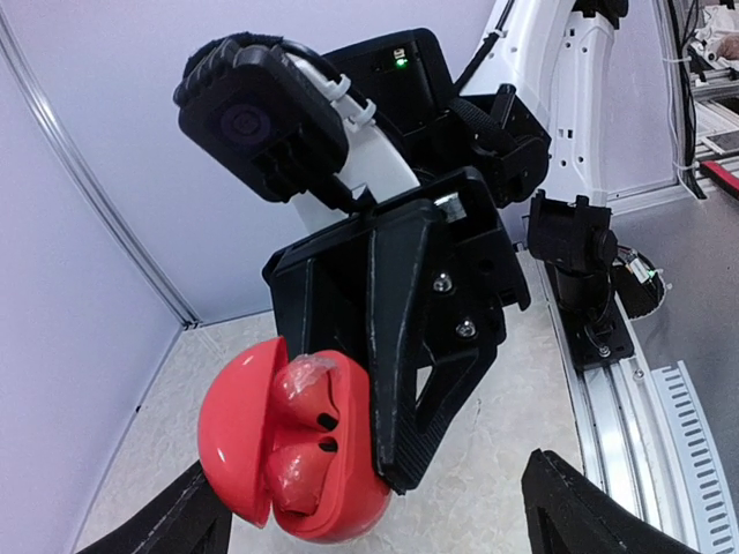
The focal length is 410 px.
The red charging case near (x=346, y=508) is at a depth of 7.8 cm.
The distance of the red charging case near (x=346, y=508) from the metal rail near (x=647, y=427) is about 35.4 cm.
Seen from the camera, the spot at (x=352, y=119) lies at a depth of 13.7 cm.
Comparing how far the spot at (x=270, y=402) and the metal rail near (x=647, y=427) are from the camera, the nearer is the spot at (x=270, y=402).
Seen from the camera, the spot at (x=224, y=83) lies at a depth of 9.8 cm.
Between the spot at (x=412, y=176) and the spot at (x=435, y=111), the one more in the foreground is the spot at (x=412, y=176).
